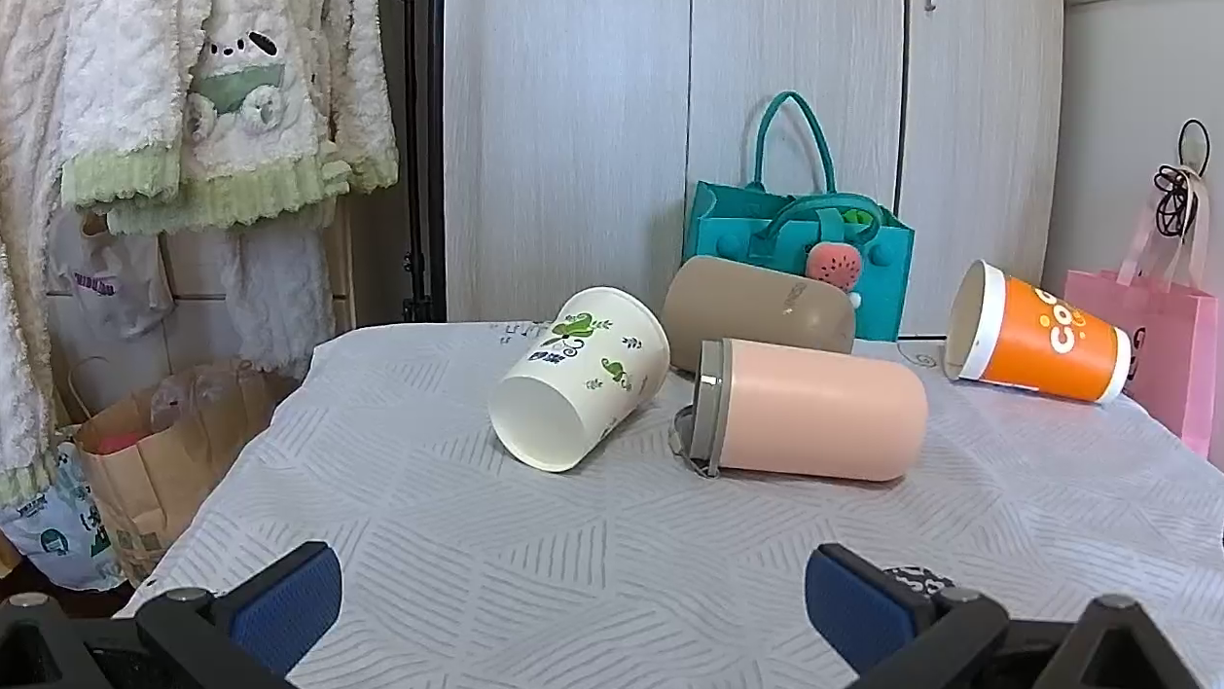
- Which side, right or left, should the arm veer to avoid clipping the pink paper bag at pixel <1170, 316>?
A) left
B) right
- A)
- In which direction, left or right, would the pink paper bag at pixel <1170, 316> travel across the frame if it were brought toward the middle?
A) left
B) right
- A)
